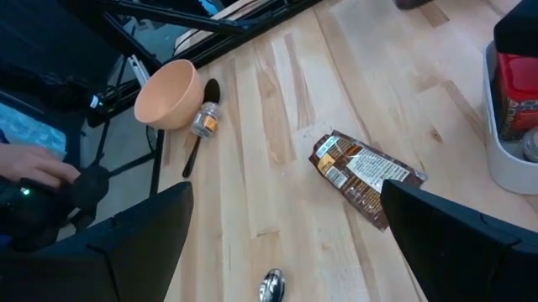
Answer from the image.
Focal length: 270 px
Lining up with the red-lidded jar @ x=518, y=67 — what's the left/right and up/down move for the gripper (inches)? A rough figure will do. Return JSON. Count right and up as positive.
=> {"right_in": 8, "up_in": 2}
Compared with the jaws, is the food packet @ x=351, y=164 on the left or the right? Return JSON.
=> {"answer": "right"}
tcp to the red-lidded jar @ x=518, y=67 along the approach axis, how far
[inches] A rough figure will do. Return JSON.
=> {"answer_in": 6}
